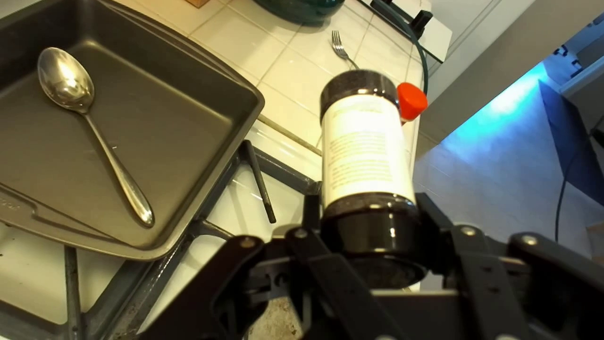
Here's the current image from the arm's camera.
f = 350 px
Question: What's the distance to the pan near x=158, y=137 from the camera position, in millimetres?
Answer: The camera is 353 millimetres from the pan near x=158, y=137.

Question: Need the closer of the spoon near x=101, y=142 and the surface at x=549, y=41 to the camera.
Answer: The spoon near x=101, y=142.

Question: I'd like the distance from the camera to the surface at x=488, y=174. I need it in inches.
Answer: It's roughly 94.9 inches from the lens.

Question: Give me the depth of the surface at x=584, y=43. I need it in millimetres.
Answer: The camera is 4457 millimetres from the surface at x=584, y=43.

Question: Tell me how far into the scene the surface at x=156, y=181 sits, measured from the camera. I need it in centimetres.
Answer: Estimated at 32.7 centimetres.

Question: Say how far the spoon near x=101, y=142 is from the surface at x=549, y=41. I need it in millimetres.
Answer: Close to 1998 millimetres.

